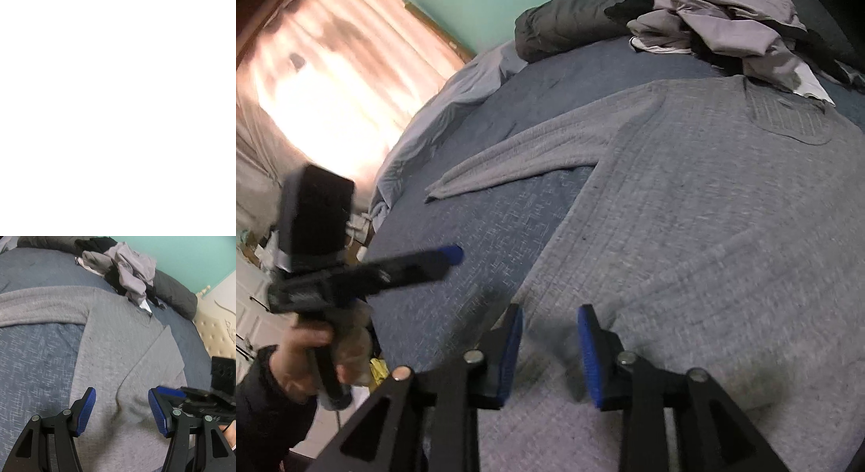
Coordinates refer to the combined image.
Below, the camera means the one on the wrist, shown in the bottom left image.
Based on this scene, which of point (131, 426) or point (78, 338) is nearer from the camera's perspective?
point (131, 426)

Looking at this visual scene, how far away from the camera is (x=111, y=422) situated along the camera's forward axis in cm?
19.0

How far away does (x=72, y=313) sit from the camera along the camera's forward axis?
0.859ft

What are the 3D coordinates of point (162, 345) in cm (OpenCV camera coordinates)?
(17.1, -3.2, 42.1)

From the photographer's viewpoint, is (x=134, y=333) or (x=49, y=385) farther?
(x=134, y=333)

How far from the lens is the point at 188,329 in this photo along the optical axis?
904 mm

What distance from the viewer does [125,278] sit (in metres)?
0.419

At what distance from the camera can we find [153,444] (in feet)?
0.660

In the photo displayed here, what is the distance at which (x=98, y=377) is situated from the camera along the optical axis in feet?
0.734

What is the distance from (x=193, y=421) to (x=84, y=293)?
0.400 m

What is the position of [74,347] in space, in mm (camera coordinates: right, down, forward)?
(-92, -14, 230)

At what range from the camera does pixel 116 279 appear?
482mm

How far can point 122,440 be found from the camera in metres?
0.178

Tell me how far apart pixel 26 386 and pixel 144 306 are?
1.984 feet

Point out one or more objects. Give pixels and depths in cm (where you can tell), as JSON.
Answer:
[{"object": "blue bedspread", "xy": [19, 353]}, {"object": "bed", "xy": [19, 362]}, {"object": "grey sweater", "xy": [114, 347], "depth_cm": 28.6}]

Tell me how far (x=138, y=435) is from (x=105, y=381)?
14.1 cm

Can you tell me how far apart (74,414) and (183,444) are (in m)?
0.076
